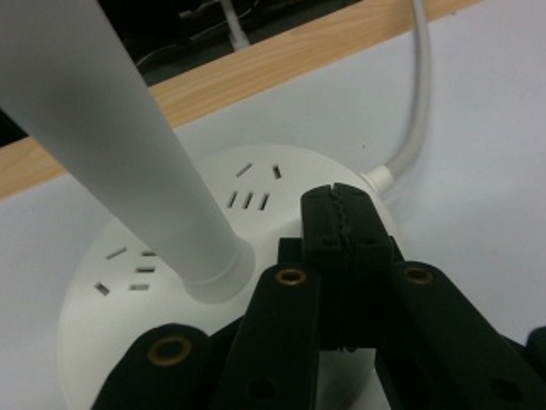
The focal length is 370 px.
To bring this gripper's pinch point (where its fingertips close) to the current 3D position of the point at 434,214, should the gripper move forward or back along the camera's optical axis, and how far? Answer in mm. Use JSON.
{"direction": "forward", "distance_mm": 32}

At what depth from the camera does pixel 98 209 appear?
200 millimetres

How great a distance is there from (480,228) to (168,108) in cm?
22.4

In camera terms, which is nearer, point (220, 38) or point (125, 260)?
point (125, 260)

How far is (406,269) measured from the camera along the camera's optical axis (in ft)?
0.230

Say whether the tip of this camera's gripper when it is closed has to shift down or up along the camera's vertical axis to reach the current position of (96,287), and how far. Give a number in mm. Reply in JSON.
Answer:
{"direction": "down", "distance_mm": 21}

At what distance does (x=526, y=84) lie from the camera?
17.1cm

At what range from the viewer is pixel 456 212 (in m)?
0.142

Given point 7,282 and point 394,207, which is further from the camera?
point 7,282

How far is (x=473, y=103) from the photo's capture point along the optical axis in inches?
6.81

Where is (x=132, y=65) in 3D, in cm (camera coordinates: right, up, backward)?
(-2.6, 2.6, -7.2)

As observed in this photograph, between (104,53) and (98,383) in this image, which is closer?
(104,53)

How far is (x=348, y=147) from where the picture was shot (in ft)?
0.582

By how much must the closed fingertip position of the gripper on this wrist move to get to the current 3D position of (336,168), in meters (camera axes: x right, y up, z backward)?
(0.006, 0.021, -0.021)

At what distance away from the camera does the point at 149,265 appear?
5.09 inches

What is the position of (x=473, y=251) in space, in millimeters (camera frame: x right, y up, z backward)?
(74, -17, -131)

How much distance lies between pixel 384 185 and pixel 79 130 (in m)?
0.103

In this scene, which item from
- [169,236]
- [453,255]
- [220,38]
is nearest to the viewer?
[169,236]

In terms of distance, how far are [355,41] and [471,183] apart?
0.162 metres

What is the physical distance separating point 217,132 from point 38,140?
0.148 metres

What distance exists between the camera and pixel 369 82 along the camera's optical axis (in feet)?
0.662

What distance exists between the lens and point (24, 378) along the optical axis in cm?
15.3

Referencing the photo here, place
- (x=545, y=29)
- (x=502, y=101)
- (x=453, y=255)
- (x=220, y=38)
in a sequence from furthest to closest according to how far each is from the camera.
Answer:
(x=220, y=38)
(x=545, y=29)
(x=502, y=101)
(x=453, y=255)

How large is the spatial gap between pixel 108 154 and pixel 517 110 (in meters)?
0.174

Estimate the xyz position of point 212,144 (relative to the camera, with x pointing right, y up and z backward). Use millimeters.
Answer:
(-33, 33, -207)

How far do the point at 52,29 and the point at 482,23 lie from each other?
0.231 metres

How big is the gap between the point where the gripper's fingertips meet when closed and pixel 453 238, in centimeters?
5.6
